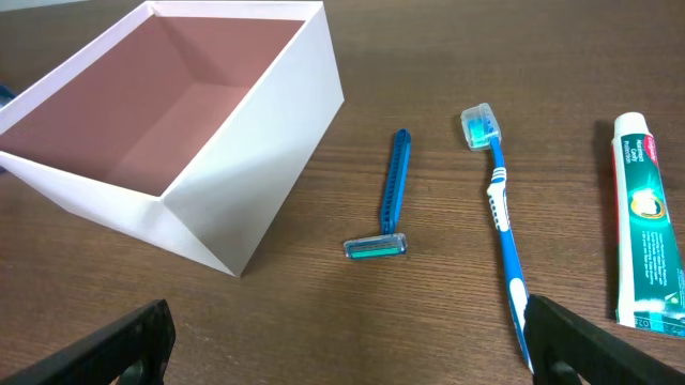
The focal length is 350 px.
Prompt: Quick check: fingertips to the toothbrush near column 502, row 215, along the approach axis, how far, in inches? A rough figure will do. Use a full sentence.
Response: Depth-wise, along the approach, the toothbrush near column 502, row 215 lies in front of the fingers by 5 inches.

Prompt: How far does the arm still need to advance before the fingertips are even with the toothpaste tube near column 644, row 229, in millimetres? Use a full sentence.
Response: The remaining forward travel before the fingers are even with the toothpaste tube near column 644, row 229 is 91 millimetres.

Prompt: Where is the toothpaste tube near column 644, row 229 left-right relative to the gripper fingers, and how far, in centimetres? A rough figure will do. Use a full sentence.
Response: The off-center distance of the toothpaste tube near column 644, row 229 from the gripper centerline is 17 centimetres right.

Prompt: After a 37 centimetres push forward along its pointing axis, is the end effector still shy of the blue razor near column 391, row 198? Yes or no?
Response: No

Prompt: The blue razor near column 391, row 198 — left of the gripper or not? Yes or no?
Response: No

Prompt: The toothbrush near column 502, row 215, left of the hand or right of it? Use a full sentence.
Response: To center on the toothbrush near column 502, row 215, the arm must translate right.

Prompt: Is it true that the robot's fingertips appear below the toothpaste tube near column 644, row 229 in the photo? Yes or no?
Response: Yes.

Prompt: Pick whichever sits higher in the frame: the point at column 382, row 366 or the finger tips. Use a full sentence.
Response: In the frame, the finger tips appear higher than the point at column 382, row 366.

